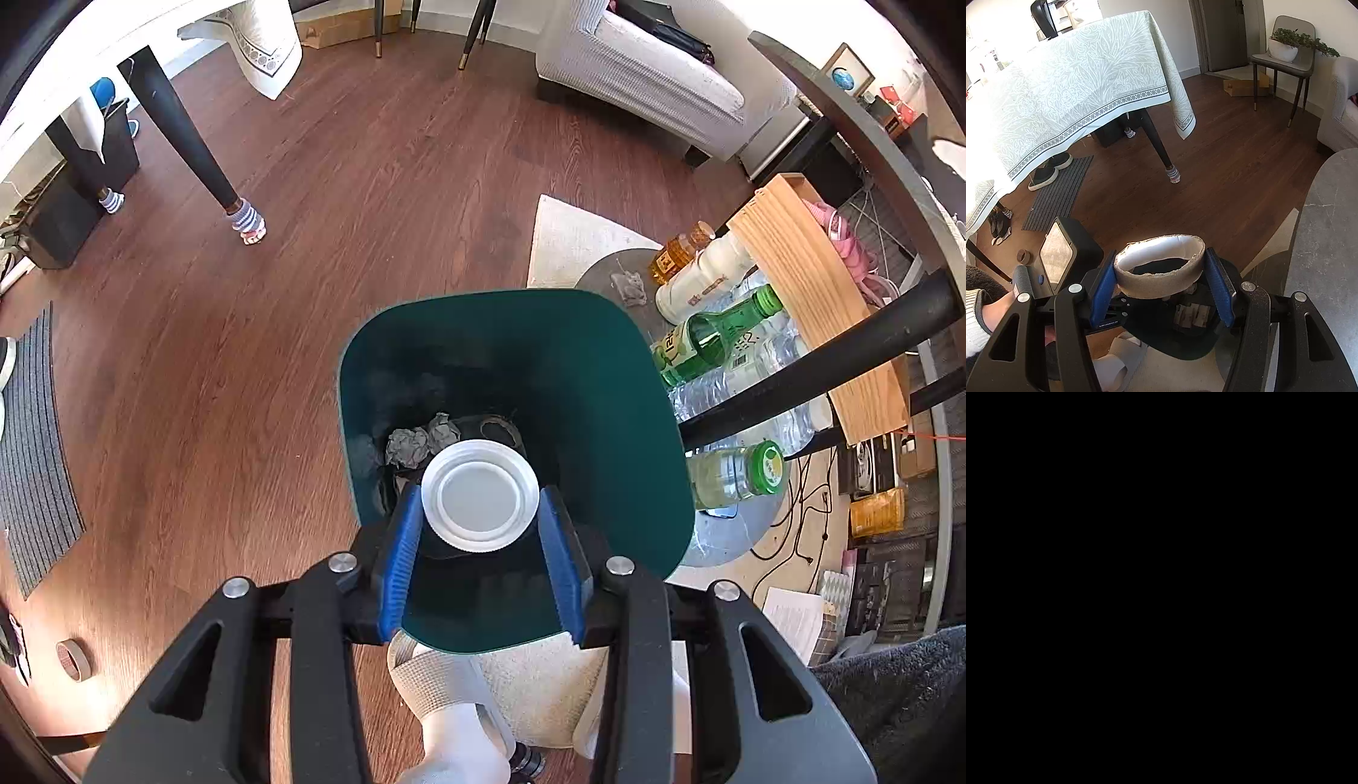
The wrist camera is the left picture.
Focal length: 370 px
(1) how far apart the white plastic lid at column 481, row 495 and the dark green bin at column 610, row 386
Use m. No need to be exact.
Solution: 0.21 metres
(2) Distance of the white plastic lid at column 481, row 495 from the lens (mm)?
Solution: 125 millimetres
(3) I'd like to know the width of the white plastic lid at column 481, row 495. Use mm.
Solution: 40 millimetres
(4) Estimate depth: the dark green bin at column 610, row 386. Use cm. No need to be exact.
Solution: 30 centimetres
